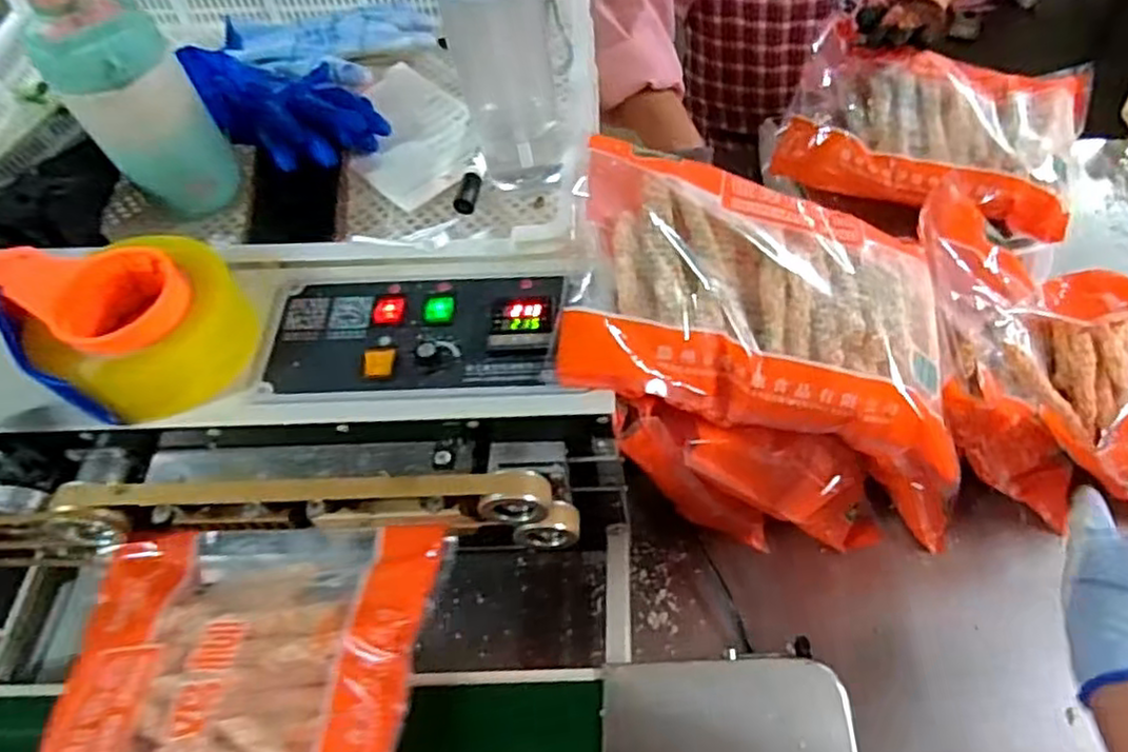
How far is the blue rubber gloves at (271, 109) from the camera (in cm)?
66.9
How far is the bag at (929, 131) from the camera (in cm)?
77.0
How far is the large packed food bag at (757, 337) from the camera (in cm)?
53.2
